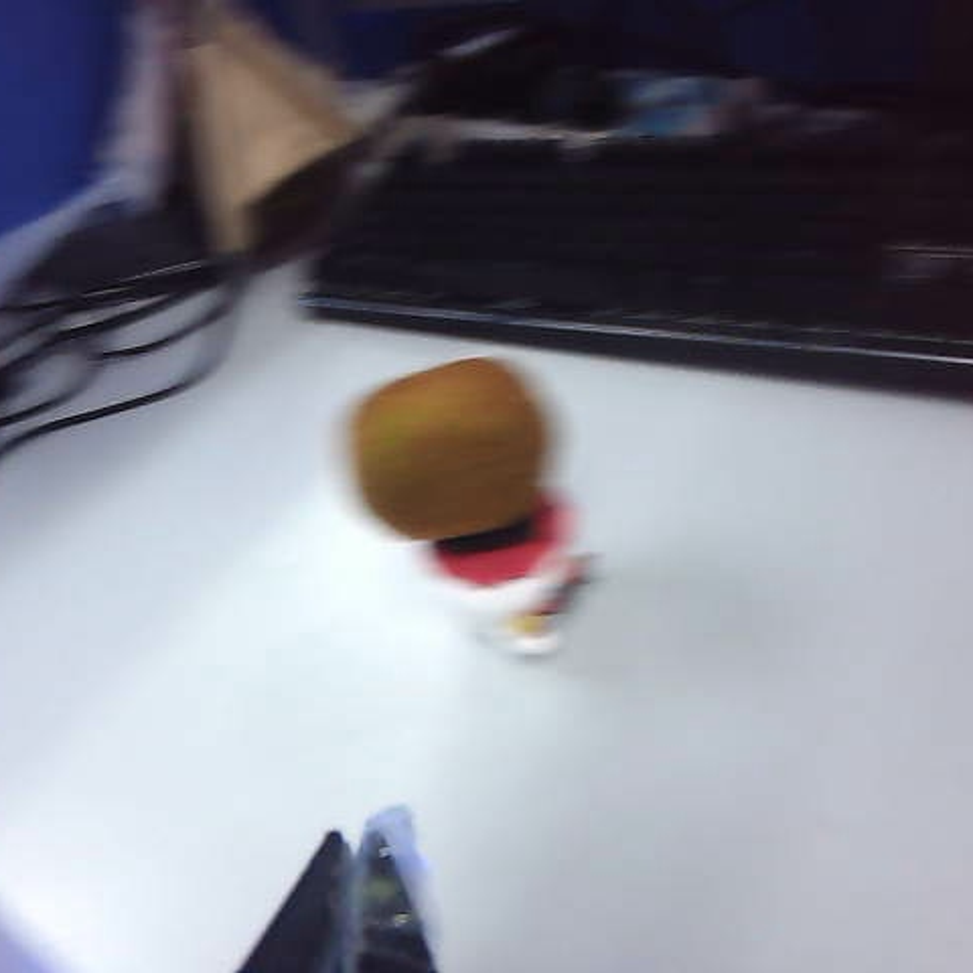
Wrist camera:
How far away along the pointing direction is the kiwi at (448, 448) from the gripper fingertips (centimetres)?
Approximately 17.7 centimetres.
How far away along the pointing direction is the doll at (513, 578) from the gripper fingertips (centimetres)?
Approximately 17.6 centimetres.
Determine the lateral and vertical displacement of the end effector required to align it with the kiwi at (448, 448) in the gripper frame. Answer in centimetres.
Right: 0.8 centimetres / down: 5.3 centimetres.
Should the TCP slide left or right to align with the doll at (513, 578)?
right
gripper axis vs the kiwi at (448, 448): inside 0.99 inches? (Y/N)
N.
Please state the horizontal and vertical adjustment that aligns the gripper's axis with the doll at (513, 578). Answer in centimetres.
Right: 2.9 centimetres / down: 10.0 centimetres.
